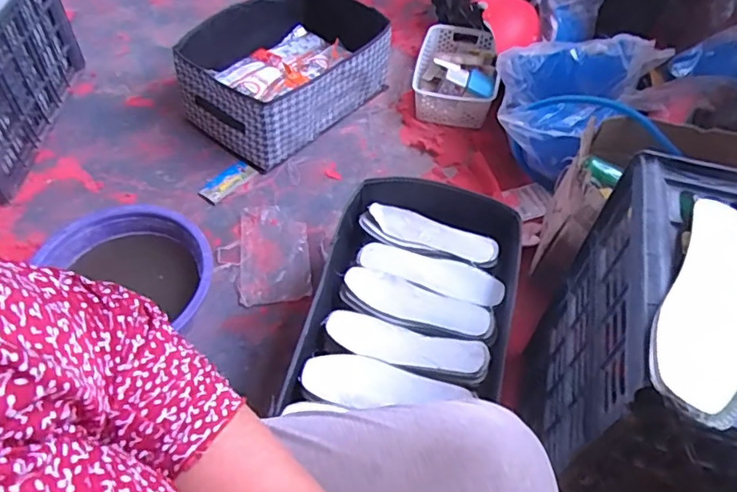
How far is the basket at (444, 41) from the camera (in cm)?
133.5
